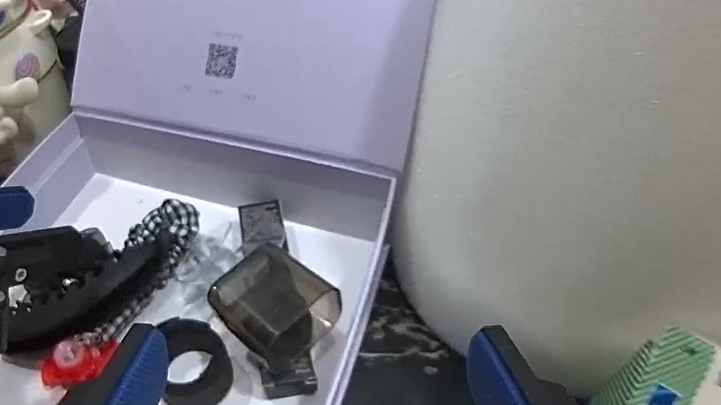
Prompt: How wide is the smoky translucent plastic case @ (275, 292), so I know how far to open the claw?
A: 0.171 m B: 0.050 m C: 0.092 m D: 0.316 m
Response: B

